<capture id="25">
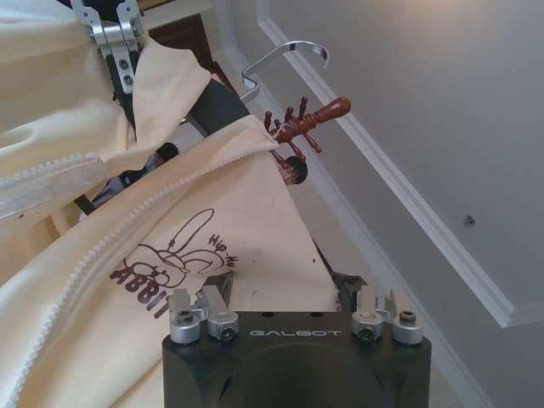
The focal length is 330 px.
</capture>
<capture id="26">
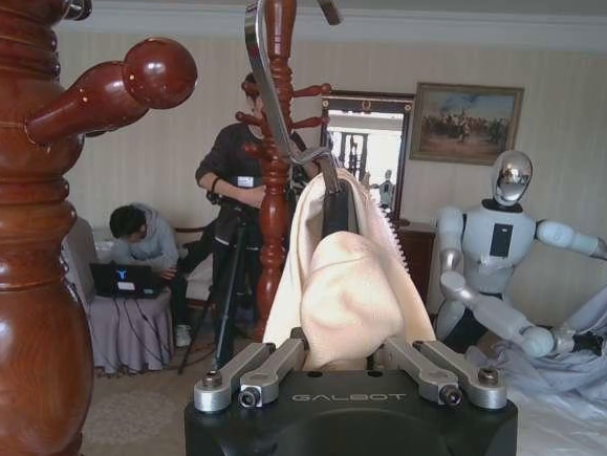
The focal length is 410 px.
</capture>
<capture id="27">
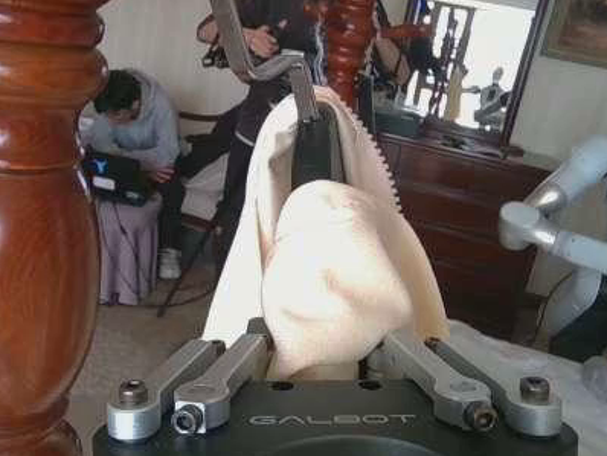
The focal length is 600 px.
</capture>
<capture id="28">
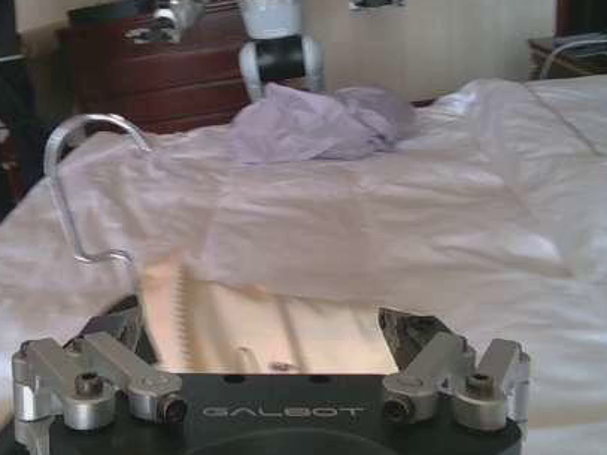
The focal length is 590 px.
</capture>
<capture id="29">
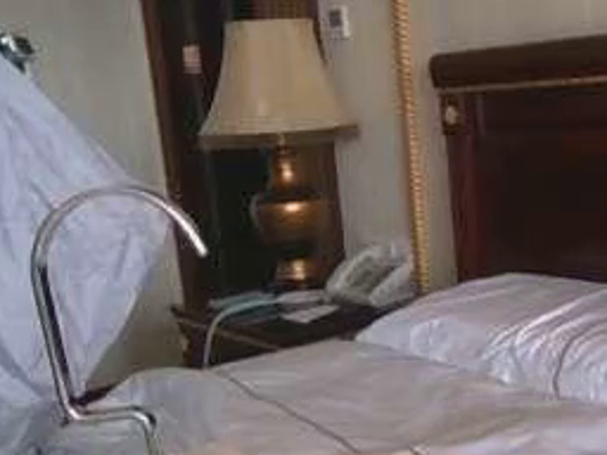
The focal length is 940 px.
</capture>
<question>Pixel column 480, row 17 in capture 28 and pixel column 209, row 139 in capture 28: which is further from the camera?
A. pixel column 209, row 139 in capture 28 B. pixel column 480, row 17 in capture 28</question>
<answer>B</answer>
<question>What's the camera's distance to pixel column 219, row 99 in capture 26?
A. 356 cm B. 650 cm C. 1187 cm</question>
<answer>A</answer>
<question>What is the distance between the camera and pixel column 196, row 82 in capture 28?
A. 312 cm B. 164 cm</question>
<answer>A</answer>
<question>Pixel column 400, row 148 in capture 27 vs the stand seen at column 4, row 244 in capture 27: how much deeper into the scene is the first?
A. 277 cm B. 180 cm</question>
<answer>A</answer>
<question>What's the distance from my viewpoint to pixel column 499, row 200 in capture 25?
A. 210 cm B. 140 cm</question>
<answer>A</answer>
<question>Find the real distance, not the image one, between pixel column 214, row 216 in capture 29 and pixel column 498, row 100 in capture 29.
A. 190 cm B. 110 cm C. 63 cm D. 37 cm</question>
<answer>A</answer>
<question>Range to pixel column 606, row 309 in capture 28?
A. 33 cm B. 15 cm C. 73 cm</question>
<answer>C</answer>
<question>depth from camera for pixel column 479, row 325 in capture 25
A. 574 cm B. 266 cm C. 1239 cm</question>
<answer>B</answer>
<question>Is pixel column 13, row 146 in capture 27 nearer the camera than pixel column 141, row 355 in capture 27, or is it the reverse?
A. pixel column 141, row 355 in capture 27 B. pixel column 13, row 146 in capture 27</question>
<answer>B</answer>
